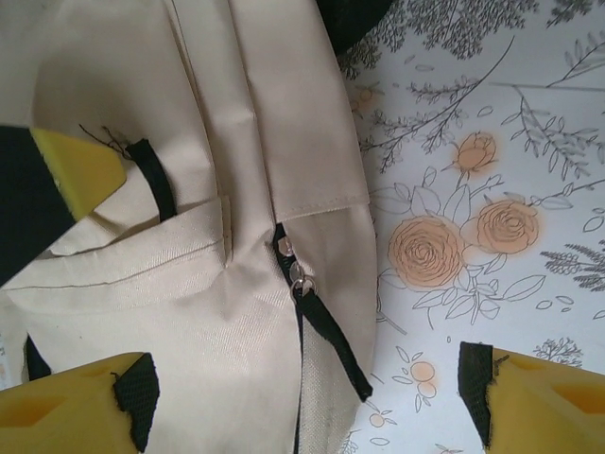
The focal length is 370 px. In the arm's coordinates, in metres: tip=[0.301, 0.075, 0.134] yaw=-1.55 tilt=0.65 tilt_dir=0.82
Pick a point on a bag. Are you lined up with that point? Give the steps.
Bag: pixel (247, 292)
Where the gripper would land, going straight down: (414, 289)
Offset right in the image ~ -0.067 m
Offset up in the image ~ 0.003 m
Image right, in the arm's axes = (cos(yaw), sin(yaw)) = (cos(-1.55), sin(-1.55)) = (0.021, -1.000)
Image up, in the arm's axes = (-sin(yaw), cos(yaw)) = (1.000, 0.021)
Move = offset right * image right + offset up * image up = -0.067 * (0.021, -1.000) + 0.003 * (1.000, 0.021) = (0.002, 0.067) m
New position = tip + move = (0.301, 0.075) + (0.002, 0.067) = (0.303, 0.142) m
Length of the move = sqrt(0.002**2 + 0.067**2) = 0.067 m
Lined up (within 0.02 m)? 0.067 >= 0.02, so no
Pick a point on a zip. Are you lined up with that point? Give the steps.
Zip: pixel (309, 306)
Where the gripper would land, going straight down: (414, 289)
Offset right in the image ~ -0.030 m
Offset up in the image ~ 0.002 m
Image right, in the arm's axes = (cos(yaw), sin(yaw)) = (cos(-1.55), sin(-1.55)) = (0.021, -1.000)
Image up, in the arm's axes = (-sin(yaw), cos(yaw)) = (1.000, 0.021)
Move = offset right * image right + offset up * image up = -0.030 * (0.021, -1.000) + 0.002 * (1.000, 0.021) = (0.001, 0.030) m
New position = tip + move = (0.301, 0.075) + (0.001, 0.030) = (0.302, 0.105) m
Length of the move = sqrt(0.001**2 + 0.030**2) = 0.030 m
Lined up (within 0.02 m)? 0.030 >= 0.02, so no
